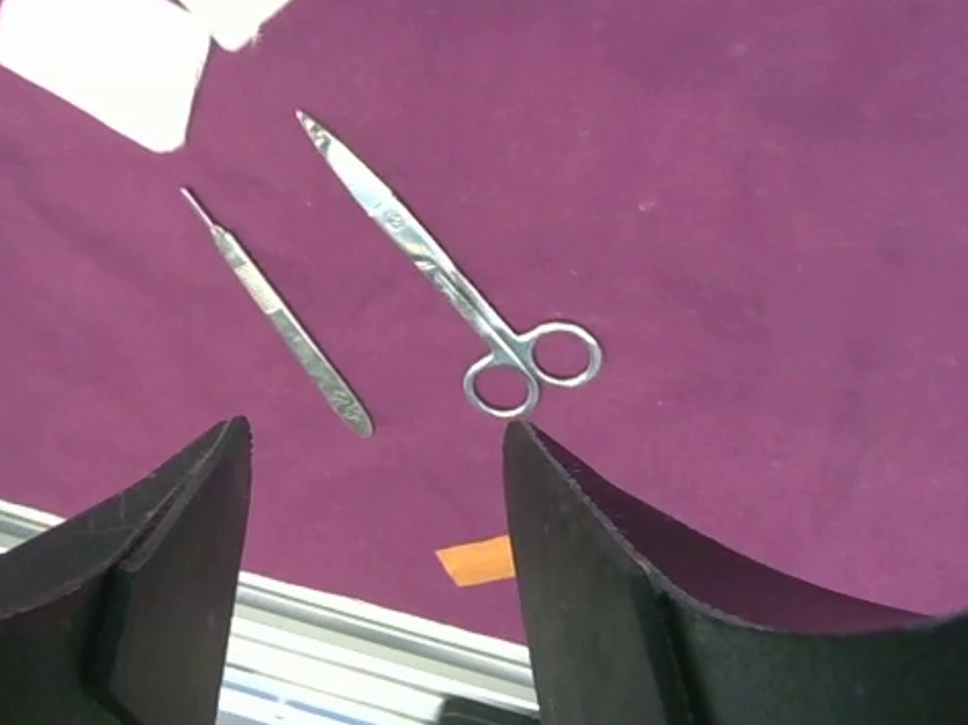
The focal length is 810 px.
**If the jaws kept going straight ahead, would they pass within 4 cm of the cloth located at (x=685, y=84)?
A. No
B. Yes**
A.

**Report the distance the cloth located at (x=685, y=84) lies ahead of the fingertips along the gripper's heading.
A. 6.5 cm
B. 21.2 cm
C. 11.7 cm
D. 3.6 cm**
C.

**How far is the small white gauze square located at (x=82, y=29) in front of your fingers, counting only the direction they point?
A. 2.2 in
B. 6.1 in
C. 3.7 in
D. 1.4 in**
B.

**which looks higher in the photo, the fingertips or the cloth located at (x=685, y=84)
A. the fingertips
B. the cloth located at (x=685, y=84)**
B.

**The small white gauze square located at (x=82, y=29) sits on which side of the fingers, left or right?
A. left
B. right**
A.

